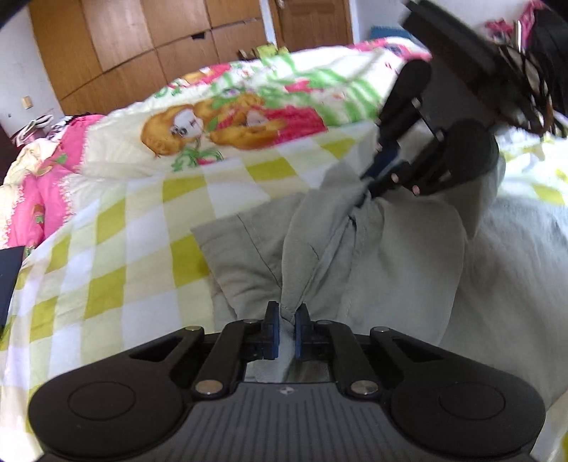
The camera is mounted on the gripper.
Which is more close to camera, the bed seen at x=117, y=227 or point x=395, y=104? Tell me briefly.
Comparing the bed seen at x=117, y=227 with point x=395, y=104, the nearer to the camera is point x=395, y=104.

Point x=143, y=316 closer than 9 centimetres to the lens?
no

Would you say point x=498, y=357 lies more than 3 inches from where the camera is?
yes

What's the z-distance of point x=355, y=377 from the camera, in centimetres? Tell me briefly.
The range from the camera to point x=355, y=377 is 6.2 centimetres.

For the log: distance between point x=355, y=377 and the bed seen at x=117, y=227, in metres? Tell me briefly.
A straight line from point x=355, y=377 to the bed seen at x=117, y=227 would be 0.309 metres long.

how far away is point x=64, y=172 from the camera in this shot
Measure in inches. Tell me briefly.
Point x=64, y=172 is at a depth of 16.1 inches.

